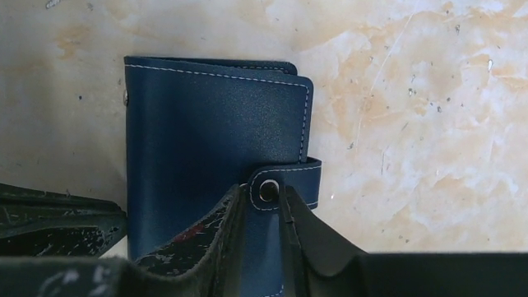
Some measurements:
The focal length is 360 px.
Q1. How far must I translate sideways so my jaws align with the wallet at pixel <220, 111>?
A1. left: 17 mm

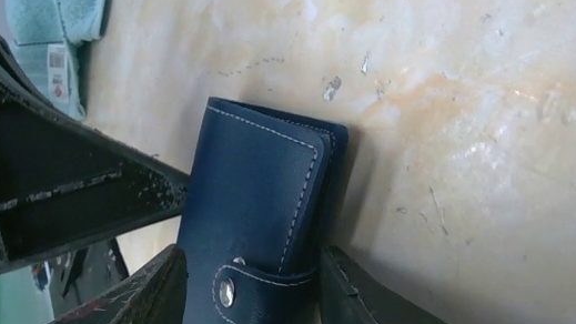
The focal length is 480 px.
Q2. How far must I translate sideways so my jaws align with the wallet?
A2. right: 3 mm

